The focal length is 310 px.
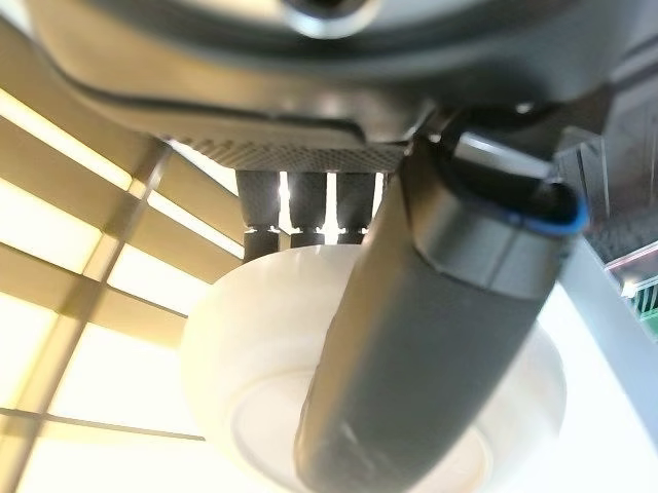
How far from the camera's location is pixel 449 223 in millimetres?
54

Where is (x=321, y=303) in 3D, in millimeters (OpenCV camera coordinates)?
(-7, 14, 101)

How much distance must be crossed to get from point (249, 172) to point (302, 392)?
9.4 cm

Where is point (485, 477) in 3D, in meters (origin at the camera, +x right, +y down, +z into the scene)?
(0.069, 0.105, 0.151)

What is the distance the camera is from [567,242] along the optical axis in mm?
62

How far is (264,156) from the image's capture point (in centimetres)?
8.5

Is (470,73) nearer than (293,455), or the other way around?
(470,73)

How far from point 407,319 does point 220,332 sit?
9.8cm

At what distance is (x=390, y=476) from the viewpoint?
100mm

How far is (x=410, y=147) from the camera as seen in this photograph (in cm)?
6.1

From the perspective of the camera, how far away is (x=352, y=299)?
0.244ft

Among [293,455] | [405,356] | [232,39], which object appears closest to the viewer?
[232,39]

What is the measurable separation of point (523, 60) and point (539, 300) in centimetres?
4.8

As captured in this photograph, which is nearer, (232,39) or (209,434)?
(232,39)

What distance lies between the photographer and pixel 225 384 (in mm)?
131

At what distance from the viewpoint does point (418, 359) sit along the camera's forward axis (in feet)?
0.221

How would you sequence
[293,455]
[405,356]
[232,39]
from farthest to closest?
[293,455] → [405,356] → [232,39]

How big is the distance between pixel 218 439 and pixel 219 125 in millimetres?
131

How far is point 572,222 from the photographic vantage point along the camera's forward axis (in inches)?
2.44

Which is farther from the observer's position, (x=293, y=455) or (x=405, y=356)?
(x=293, y=455)

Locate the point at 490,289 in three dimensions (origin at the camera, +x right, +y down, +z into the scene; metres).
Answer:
(0.029, 0.006, 0.060)

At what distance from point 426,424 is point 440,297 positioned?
1.64 inches

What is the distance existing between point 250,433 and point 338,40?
0.454ft
